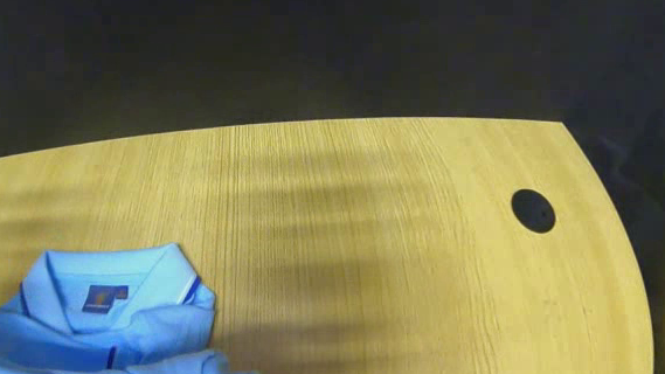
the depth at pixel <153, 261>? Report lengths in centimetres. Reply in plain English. Relative to the camera, pixel <153, 261> sits at a depth of 28.2 cm.
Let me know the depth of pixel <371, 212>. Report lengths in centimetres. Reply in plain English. Pixel <371, 212> lies at roughly 34.3 cm from the camera.
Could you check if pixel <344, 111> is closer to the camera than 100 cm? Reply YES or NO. YES
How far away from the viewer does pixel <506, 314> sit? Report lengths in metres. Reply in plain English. The camera sees pixel <506, 314> at a depth of 0.276 m.
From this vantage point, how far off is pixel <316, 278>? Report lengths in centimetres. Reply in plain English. The camera is separated from pixel <316, 278> by 29.2 cm.
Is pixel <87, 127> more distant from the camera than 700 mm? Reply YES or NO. NO
